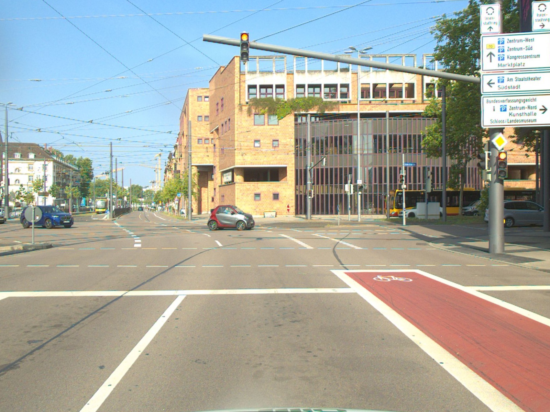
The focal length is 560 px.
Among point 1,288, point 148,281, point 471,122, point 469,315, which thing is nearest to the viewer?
point 469,315

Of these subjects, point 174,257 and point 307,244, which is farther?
point 307,244

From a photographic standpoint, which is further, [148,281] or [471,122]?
[471,122]

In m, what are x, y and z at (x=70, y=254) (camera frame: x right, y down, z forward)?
(-6.20, 1.40, 16.80)

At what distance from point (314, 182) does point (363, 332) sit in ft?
213

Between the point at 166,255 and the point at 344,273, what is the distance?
619 centimetres

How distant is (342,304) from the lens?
8.63 meters

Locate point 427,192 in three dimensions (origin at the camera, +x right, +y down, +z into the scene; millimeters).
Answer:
(13342, -1123, 48742)

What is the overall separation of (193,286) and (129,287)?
1145 millimetres

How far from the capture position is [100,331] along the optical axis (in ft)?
21.9

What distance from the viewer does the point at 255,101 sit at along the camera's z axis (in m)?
72.3

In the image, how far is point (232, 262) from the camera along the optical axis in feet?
48.2

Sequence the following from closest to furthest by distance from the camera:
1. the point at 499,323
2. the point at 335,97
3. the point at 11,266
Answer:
1. the point at 499,323
2. the point at 11,266
3. the point at 335,97

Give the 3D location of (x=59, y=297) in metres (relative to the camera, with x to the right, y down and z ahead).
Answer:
(-3.46, 1.40, 8.92)

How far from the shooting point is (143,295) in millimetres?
9301

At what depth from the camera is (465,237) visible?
2641 centimetres

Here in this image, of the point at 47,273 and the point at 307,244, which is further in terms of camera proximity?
the point at 307,244

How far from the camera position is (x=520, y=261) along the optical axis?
15407 millimetres

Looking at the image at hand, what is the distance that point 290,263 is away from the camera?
14.7 metres

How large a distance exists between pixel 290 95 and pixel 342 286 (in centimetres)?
6494

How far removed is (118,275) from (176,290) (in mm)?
2467

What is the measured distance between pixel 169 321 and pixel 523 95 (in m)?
15.1

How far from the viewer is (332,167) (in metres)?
70.5
